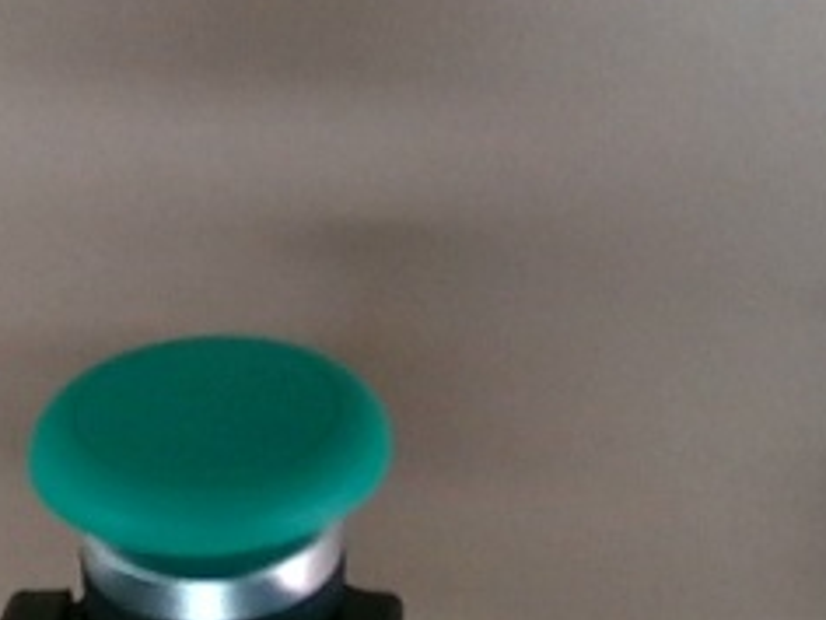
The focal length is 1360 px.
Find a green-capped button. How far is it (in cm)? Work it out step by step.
Pixel: (201, 450)
Opposite edges: (33, 453), (386, 453)
Apparent size = 386 - 33 = 353 px
True size: about 3.8 cm
Depth = focal length * true size / apparent size = 1360 * 3.8 / 353 = 14.6 cm
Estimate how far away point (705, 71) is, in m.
0.27
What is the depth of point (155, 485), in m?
0.14
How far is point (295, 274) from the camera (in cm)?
28.9
